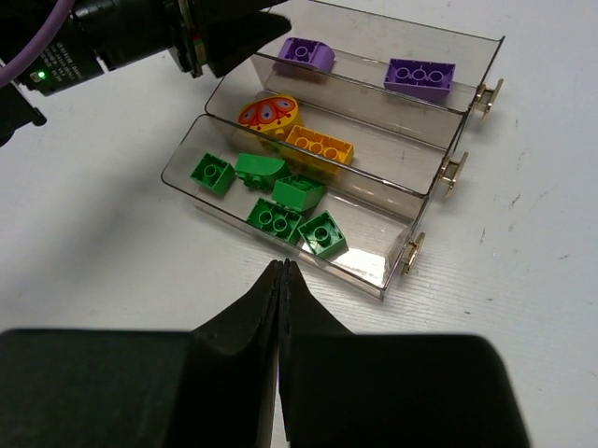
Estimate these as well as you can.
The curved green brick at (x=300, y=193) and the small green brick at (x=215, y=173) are 0.101 meters apart.
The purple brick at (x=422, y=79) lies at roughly 0.355 meters from the camera.
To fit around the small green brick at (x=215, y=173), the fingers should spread 0.039 meters.
